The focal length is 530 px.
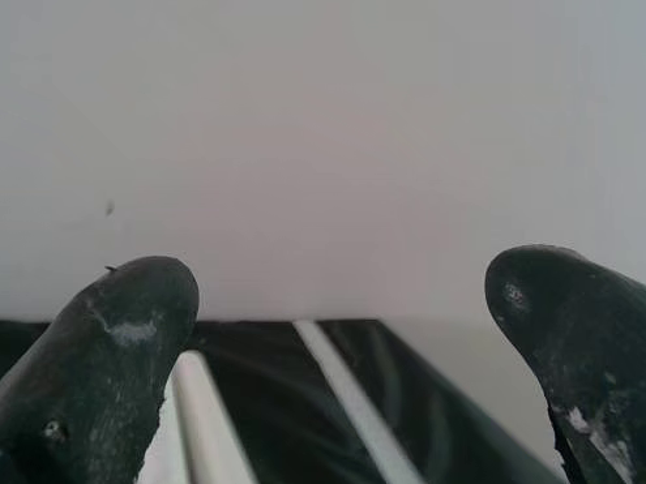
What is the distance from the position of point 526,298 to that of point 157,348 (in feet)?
0.194

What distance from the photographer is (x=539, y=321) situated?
0.284 feet

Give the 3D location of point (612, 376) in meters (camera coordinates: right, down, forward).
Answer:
(0.038, 0.018, 0.072)

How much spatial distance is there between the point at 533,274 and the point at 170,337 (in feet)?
0.199

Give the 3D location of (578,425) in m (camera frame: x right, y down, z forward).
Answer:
(0.035, 0.025, 0.075)

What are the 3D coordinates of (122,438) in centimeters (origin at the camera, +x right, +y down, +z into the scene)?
(-2.6, 2.6, 6.9)

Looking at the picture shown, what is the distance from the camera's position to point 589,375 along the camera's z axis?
7.6 centimetres

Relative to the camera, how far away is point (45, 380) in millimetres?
61

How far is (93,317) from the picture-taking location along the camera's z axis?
7.1 centimetres

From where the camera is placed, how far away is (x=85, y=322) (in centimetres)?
7.0

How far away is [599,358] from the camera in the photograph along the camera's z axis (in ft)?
0.246

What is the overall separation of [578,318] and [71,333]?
2.82 inches

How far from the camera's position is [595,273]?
81 mm

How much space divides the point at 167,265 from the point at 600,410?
0.232 feet

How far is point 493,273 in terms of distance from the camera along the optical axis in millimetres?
100

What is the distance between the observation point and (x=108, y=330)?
0.230 feet
